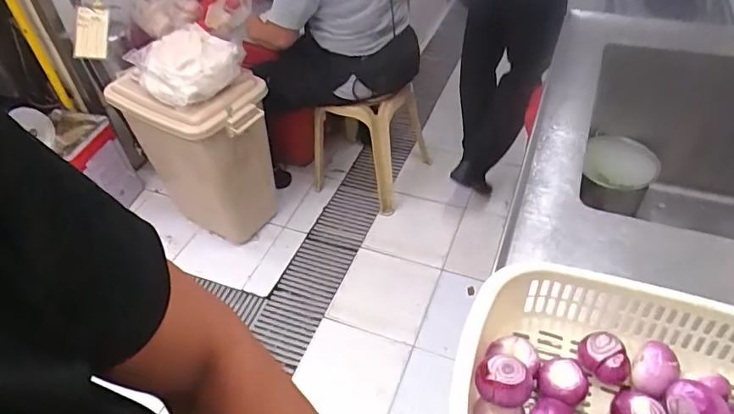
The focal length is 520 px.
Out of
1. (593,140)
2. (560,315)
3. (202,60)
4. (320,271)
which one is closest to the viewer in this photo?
(560,315)

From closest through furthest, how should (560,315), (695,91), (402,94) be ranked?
(560,315), (695,91), (402,94)

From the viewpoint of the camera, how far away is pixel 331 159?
6.499 feet

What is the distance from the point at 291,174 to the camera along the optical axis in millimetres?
2048

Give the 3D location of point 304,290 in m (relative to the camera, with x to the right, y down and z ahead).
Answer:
(-0.207, 0.277, 1.711)

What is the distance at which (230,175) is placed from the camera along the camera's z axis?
5.530 ft

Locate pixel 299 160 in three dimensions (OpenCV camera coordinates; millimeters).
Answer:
(-259, -177, 1980)

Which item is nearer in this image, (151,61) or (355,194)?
(151,61)

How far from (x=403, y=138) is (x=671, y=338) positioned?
158.2 centimetres

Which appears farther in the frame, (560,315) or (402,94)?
(402,94)

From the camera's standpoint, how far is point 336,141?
2.045 metres

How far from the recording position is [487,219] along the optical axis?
181.6 cm

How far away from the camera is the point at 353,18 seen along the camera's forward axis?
135.0 cm

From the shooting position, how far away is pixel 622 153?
104.8 centimetres

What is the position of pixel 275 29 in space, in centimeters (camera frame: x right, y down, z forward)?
(-26.4, -51.0, 148.1)

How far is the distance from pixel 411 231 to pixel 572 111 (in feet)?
3.233

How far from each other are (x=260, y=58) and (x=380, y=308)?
0.898 metres

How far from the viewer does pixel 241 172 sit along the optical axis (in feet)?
5.464

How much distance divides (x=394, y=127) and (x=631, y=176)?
109.3 cm

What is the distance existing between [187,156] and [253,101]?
1.233ft

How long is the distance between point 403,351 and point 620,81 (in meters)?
0.925

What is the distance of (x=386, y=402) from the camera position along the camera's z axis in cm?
141.0

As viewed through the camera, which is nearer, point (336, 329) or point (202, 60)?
point (202, 60)
